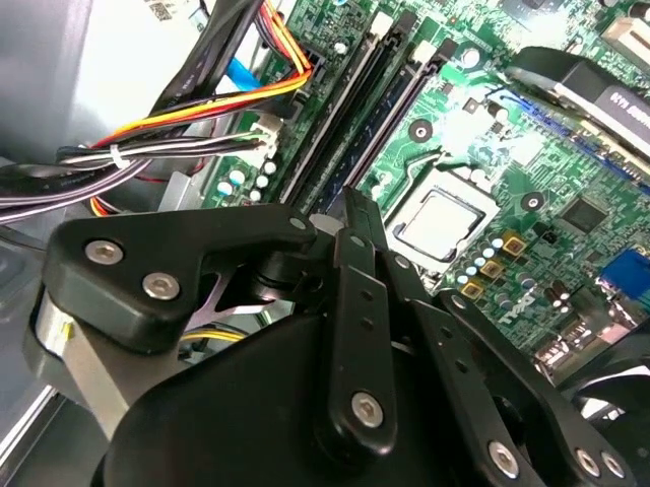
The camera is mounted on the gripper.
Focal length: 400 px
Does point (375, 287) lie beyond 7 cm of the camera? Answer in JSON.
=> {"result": true}
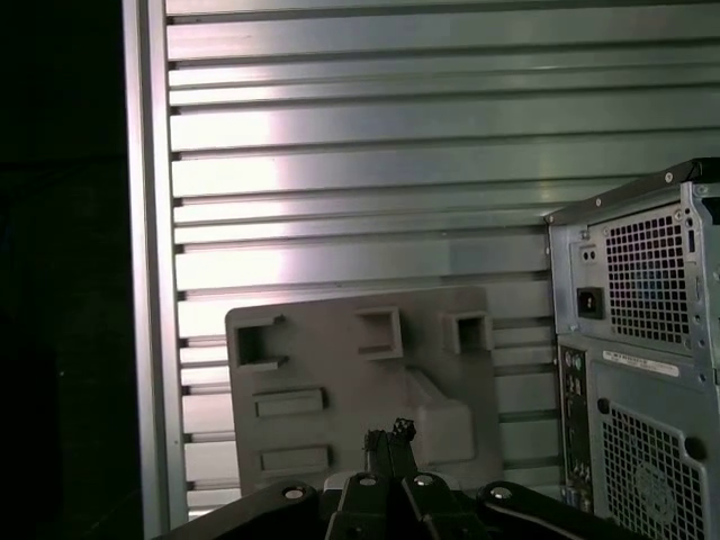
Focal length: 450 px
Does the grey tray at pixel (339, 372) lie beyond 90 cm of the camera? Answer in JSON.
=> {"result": false}
